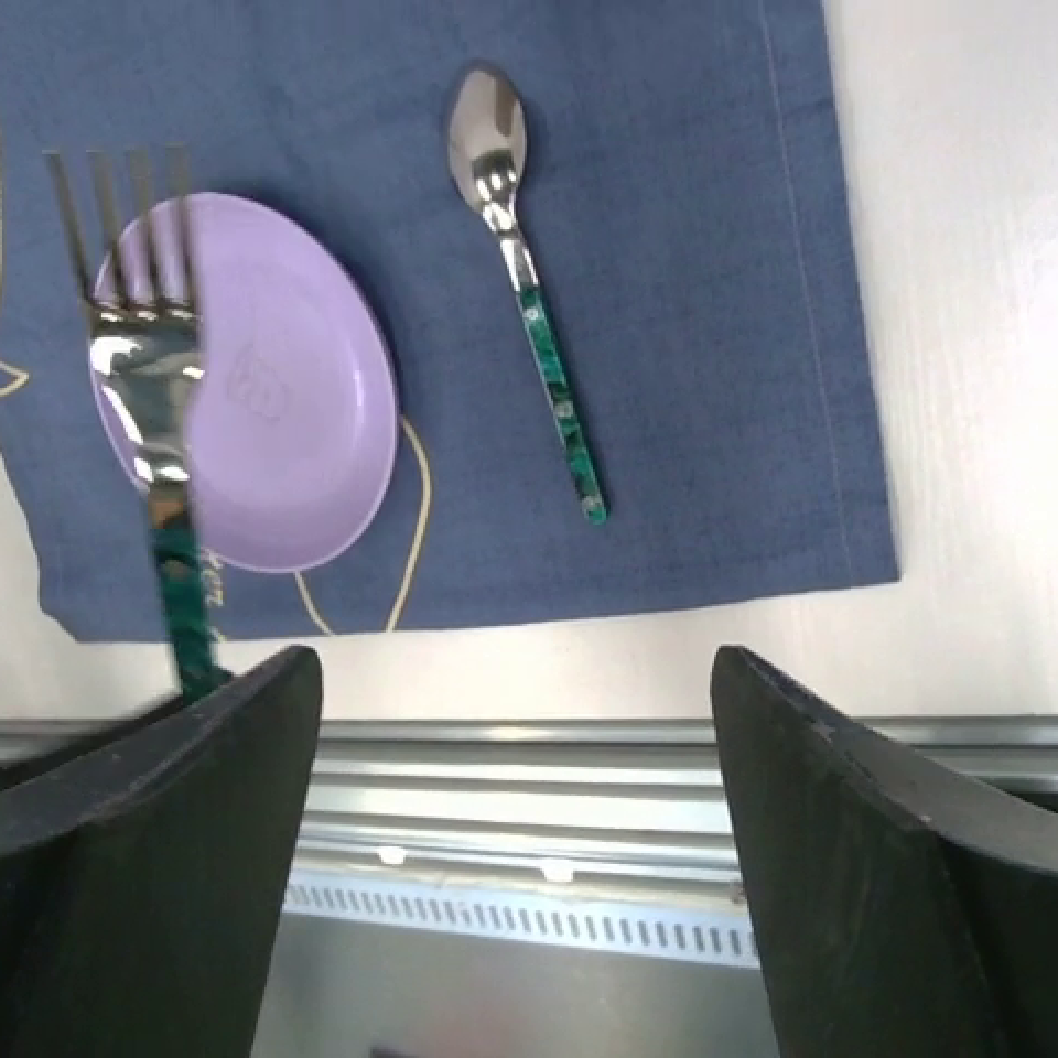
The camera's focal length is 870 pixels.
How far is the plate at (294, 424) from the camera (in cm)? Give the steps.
Real size ≈ 18.4 cm
Edges: (290, 572), (294, 224)
Size in pixels = sqrt((294 - 290)^2 + (572 - 224)^2) = 348 px
Depth = focal length * real size / size in pixels = 870 * 18.4 / 348 = 46.0 cm
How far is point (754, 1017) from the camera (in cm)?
49.5
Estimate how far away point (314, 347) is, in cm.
44.9
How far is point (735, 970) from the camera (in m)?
0.489
